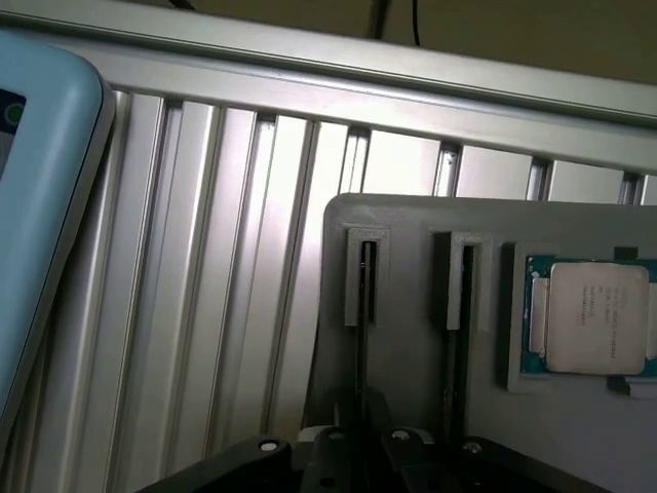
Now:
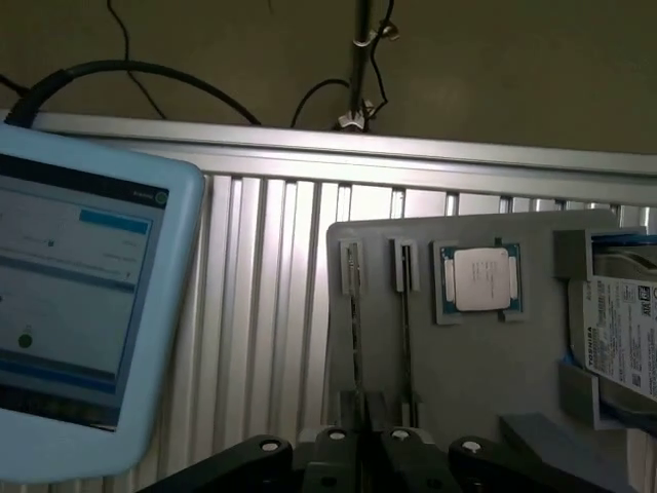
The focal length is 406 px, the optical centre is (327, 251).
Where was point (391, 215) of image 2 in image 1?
[435, 187]
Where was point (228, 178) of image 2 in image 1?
[159, 101]
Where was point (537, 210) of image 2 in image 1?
out of view
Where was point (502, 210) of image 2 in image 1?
[624, 195]
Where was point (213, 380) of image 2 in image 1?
[102, 449]
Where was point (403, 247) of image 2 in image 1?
[465, 248]
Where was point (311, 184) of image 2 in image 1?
[301, 123]
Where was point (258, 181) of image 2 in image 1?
[210, 109]
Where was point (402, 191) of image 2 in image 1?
[456, 148]
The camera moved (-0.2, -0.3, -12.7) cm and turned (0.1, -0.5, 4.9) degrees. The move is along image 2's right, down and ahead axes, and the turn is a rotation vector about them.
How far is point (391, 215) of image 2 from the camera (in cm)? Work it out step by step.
Same point in image 1: (435, 187)
Lens distortion: small
With the camera's turn undone = (435, 187) rotated by (-0.1, 0.5, -4.9) degrees = (433, 178)
Disparity in x = 433 − 391 = 42 px
Pixels from centre = 433 − 327 = 106 px
Depth = (focal length × move right − pixels from centre × move ahead) ÷ disparity = (406 × (-0.2) − 106 × (-12.7)) ÷ 42 = (-81.2 − (-1346.2)) ÷ 42 = 1265 ÷ 42 = 30.1 cm
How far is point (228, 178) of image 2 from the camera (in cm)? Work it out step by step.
Same point in image 1: (159, 101)
Lens distortion: small
With the camera's turn undone = (159, 101) rotated by (-0.1, 0.5, -4.9) degrees = (151, 117)
Disparity in x = 151 − 228 = -77 px
Pixels from centre = 151 − 327 = -176 px
Depth = (focal length × move right − pixels from centre × move ahead) ÷ disparity = (406 × (-0.2) − (-176) × (-12.7)) ÷ (-77) = (-81.2 − 2235.2) ÷ (-77) = -2316.4 ÷ (-77) = 30.1 cm
